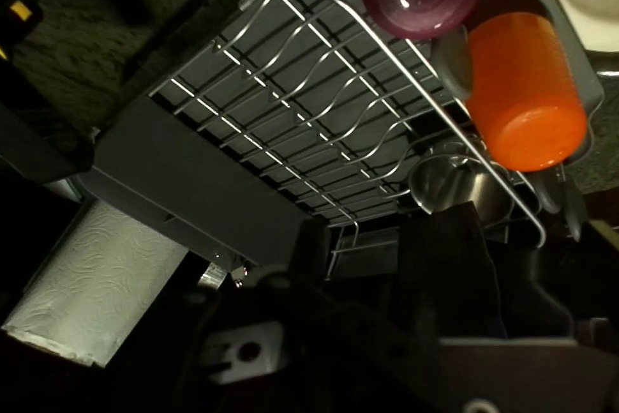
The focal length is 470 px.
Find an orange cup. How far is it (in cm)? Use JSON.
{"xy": [524, 94], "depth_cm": 26.6}
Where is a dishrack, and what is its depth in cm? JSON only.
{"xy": [305, 97], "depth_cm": 45.6}
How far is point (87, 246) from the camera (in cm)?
58.1
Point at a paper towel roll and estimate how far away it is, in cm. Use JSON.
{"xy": [101, 282], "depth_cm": 56.9}
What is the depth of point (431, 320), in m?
0.47
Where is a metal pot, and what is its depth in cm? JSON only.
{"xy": [459, 180], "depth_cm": 42.7}
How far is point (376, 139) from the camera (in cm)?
47.9
